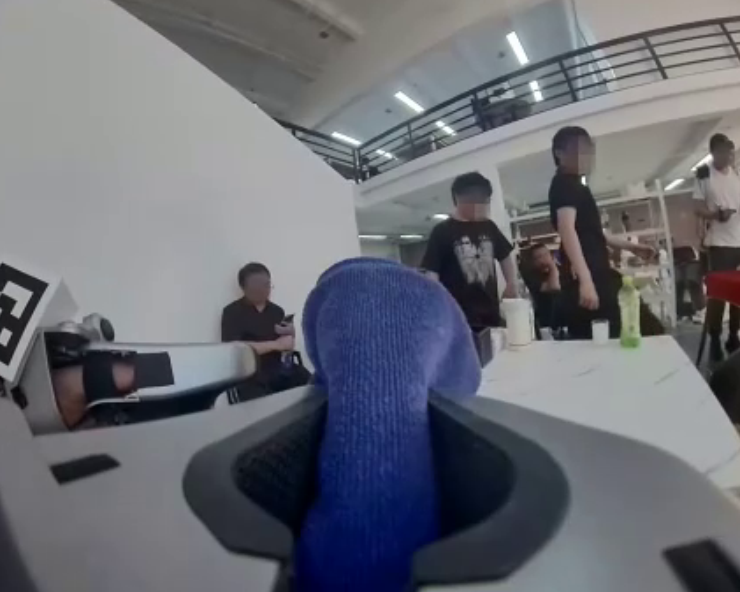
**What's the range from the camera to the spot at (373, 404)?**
approx. 0.11 meters

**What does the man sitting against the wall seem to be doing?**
Looking at something in his hand, perhaps a phone.

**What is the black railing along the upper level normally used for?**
It keeps people from falling off the edge of the upper floor.

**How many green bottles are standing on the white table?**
One green bottle.

